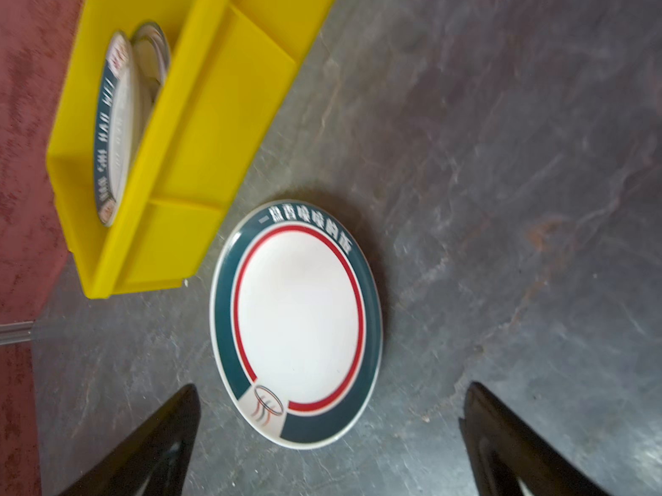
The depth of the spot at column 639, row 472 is 5 inches.
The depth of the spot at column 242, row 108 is 9 inches.
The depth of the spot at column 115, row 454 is 3 inches.
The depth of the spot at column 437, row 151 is 7 inches.
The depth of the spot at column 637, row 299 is 5 inches.
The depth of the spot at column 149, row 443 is 3 inches.
